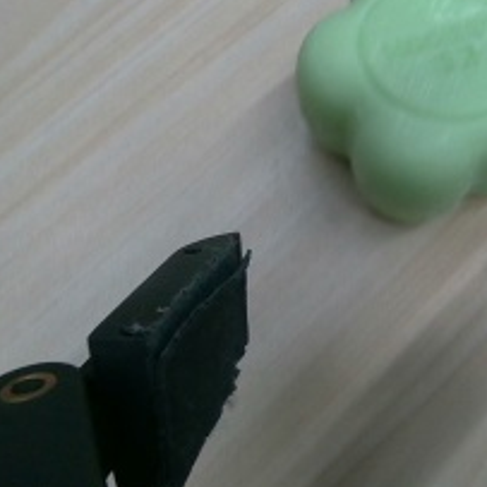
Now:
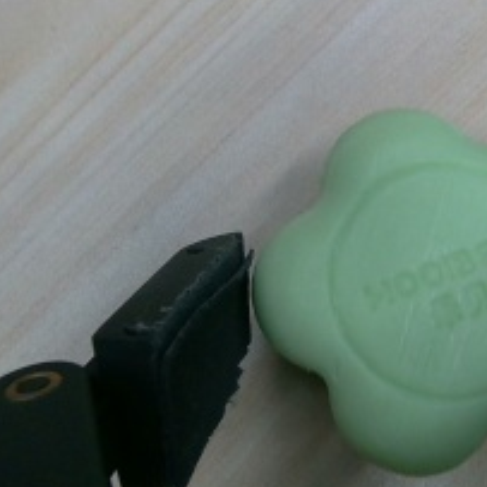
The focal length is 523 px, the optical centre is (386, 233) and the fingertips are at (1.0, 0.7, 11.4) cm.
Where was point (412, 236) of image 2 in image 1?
[420, 16]
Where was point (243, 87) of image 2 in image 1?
out of view
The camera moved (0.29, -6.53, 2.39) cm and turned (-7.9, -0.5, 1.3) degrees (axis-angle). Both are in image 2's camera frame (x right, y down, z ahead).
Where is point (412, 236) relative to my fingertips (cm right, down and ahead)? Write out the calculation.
Same point in image 1: (420, 16)
Lens distortion: small
Corrected for the turn = (420, 16) rotated by (7.9, 0.5, -1.3) degrees = (421, -75)
Shift in y = -75 - 236 = -311 px
Pixels from centre = -75 - 233 = -308 px
Depth = (focal length * move down - pixels from centre * move ahead) / shift = (523 * (-6.53) - (-308) * 2.39) / (-311) = (-3415.19 - (-736.12)) / (-311) = -2679.07 / (-311) = 8.6 cm
Right of the camera = (x - centre x) * depth / focal length = (412 - 386) * 8.6 / 523 = 0.4 cm
Down from the camera = (y - centre y) * depth / focal length = (236 - 233) * 8.6 / 523 = 0.0 cm
Offset = (right, down, depth) - fingertips = (0.4, 0.0, 8.6) - (1.0, 0.7, 11.4) = (-0.6, -0.7, -2.8) cm
Would the fingertips close on that exact spot? maybe
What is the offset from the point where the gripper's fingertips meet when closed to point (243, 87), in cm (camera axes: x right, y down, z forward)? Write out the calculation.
Same point in image 1: out of view, so can't triangulate
Depth by eye ~ 12.6 cm
Right of the camera = (x - centre x) * depth / focal length = (243 - 386) * 12.6 / 523 = -3.4 cm
Down from the camera = (y - centre y) * depth / focal length = (87 - 233) * 12.6 / 523 = -3.5 cm
Offset = (right, down, depth) - fingertips = (-3.4, -3.5, 12.6) - (1.0, 0.7, 11.4) = (-4.4, -4.2, 1.2) cm
Would the fingertips close on that exact spot? no
